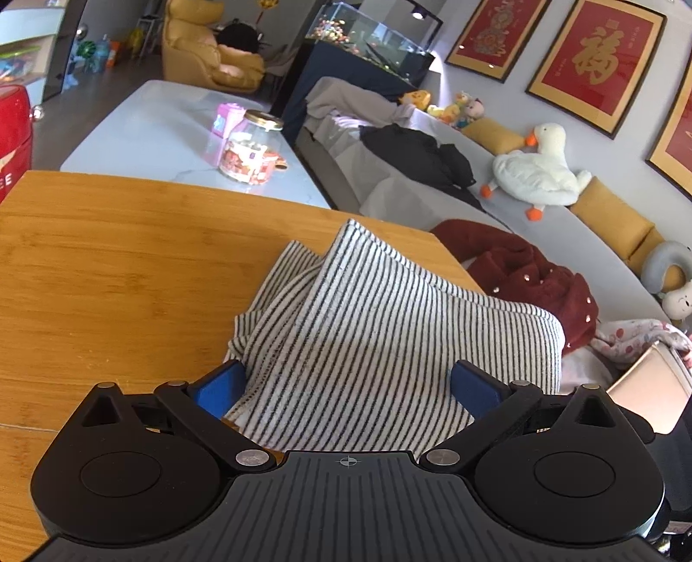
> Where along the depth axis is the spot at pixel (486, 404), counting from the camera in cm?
Approximately 10.6 centimeters.
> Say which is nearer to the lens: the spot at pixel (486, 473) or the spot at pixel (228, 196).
The closer one is the spot at pixel (486, 473).
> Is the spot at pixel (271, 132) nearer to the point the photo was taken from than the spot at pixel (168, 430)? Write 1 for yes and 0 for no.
0
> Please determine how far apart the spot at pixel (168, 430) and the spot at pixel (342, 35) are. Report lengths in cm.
Close to 257.2 centimeters.
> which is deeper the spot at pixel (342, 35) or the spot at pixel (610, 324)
The spot at pixel (342, 35) is more distant.
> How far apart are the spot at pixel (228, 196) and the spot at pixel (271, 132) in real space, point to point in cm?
Approximately 34.5 centimeters.
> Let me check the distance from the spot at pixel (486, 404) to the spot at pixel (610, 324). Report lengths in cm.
Roughly 97.2 centimeters.
